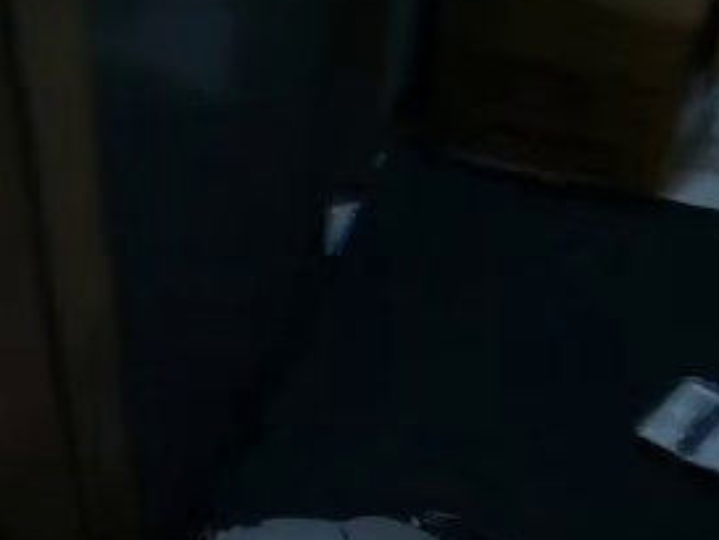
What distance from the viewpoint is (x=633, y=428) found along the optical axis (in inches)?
47.01

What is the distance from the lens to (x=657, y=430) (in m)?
1.18

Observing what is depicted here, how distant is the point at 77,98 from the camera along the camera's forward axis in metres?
0.69

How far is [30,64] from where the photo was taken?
0.68 metres

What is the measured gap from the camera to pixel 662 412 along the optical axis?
120.8 cm

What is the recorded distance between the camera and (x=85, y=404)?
33.38 inches

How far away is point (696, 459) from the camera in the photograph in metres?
1.15

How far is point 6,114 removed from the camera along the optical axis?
71.1cm

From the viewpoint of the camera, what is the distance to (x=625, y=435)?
3.888 ft
